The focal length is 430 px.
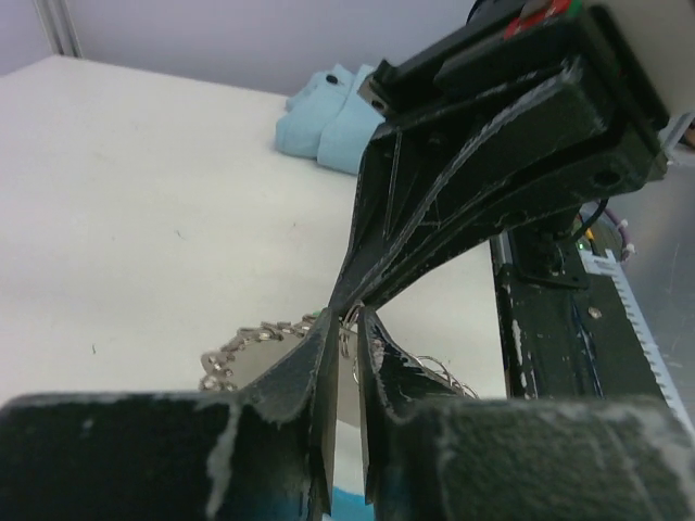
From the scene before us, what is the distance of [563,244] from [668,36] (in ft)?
1.18

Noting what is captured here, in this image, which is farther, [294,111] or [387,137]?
[294,111]

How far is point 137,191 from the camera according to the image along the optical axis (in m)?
0.45

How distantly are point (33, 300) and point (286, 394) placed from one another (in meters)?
0.35

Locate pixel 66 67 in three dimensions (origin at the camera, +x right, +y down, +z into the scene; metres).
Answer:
(-0.452, -0.302, 0.659)

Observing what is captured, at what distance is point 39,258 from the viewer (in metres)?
0.36

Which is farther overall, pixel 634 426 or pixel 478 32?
pixel 478 32

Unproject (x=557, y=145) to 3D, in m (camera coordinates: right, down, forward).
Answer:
(0.061, -0.034, 0.126)

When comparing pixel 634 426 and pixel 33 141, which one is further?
pixel 33 141

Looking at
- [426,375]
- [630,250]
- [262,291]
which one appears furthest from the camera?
[630,250]

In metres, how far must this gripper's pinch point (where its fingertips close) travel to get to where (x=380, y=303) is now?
0.03

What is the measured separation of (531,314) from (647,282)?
0.502ft

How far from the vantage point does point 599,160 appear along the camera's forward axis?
126 mm

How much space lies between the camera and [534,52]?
12.0cm

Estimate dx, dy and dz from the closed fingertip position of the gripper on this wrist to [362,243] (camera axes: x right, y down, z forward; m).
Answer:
(0.006, -0.026, 0.037)

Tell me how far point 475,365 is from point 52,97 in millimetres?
650

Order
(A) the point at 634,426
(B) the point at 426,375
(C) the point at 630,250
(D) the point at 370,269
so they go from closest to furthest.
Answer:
(A) the point at 634,426, (B) the point at 426,375, (D) the point at 370,269, (C) the point at 630,250

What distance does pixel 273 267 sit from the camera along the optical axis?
1.276 ft

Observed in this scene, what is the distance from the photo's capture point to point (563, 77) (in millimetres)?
112

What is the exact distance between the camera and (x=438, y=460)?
0.04 meters

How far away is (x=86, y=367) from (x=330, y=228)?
0.805 ft

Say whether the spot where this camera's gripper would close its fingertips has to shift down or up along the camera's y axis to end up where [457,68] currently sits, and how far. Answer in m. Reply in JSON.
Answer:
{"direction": "up", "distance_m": 0.082}

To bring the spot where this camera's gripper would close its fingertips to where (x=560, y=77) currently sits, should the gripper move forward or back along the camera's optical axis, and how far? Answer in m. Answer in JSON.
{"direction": "back", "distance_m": 0.036}

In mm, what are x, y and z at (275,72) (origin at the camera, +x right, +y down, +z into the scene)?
(-133, -316, 711)

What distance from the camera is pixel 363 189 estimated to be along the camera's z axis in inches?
7.51

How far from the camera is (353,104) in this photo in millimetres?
581

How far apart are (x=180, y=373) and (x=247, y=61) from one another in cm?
58.2
